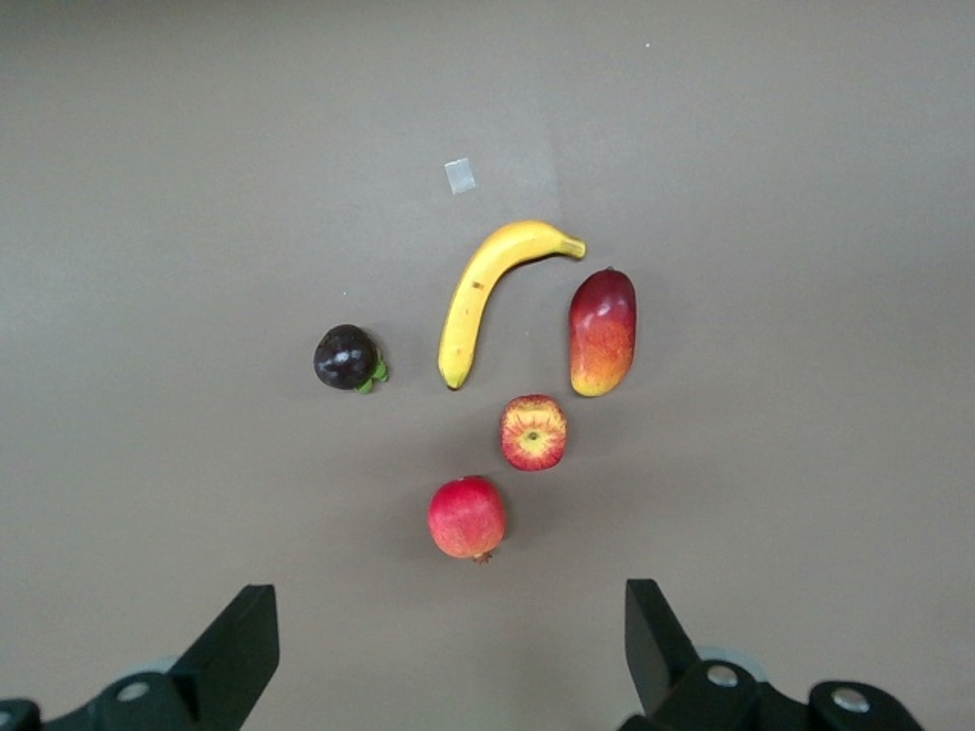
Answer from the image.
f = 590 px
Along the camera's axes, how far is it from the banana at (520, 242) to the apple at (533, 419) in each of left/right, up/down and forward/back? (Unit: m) Right: 0.013 m / down: 0.165 m / back: 0.000 m.
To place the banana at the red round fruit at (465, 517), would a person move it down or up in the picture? Down.
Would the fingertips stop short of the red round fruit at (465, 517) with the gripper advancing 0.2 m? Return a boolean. True
